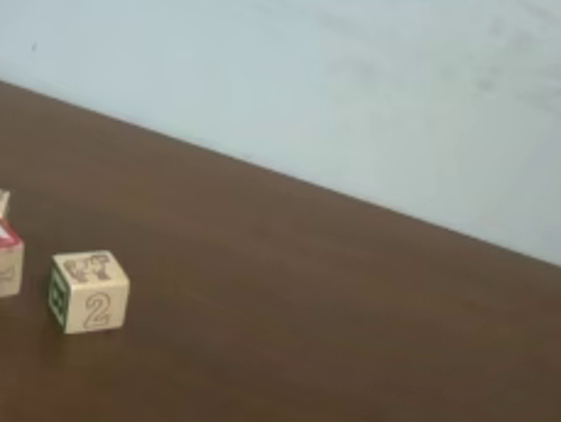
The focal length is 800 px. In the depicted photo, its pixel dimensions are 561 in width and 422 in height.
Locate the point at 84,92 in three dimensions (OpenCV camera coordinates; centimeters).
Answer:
(-16.3, -9.8, 67.4)

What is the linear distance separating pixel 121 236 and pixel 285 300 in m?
0.11

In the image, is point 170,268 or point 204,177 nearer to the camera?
point 170,268

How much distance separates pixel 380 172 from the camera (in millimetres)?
635

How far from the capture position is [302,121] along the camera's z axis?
636 mm

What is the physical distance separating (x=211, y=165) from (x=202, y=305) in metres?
0.20

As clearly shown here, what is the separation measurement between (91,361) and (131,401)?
1.26 inches

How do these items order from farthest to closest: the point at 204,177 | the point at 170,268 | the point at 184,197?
the point at 204,177 → the point at 184,197 → the point at 170,268

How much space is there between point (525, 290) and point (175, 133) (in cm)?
30.7

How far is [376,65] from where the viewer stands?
0.60 metres

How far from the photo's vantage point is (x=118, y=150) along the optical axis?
61.6 centimetres

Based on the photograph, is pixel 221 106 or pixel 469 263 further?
pixel 221 106

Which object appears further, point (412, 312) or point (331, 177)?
point (331, 177)

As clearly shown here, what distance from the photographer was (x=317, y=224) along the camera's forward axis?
0.59 m

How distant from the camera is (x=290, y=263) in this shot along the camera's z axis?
1.721ft

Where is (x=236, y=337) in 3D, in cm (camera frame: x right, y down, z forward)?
(-2.4, 7.0, 43.5)

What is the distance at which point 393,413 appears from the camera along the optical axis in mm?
406

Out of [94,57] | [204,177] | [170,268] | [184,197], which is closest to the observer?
[170,268]

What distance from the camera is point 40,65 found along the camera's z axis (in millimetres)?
675

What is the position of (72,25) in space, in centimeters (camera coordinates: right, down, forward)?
(-16.7, -14.8, 65.5)

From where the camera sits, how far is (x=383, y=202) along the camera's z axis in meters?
0.64

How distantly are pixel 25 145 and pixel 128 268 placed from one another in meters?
0.17

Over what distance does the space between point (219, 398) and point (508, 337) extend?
0.21 metres
